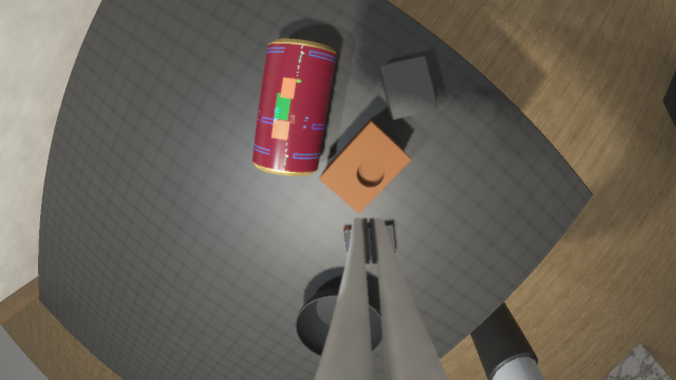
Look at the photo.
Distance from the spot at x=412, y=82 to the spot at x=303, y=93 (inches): 4 in
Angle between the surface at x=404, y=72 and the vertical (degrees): 90°
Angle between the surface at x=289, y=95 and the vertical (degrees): 85°
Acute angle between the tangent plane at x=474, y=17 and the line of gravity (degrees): 90°
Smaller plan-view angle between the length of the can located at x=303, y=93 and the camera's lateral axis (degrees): 80°
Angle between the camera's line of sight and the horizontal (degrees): 74°
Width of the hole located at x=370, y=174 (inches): 1 in
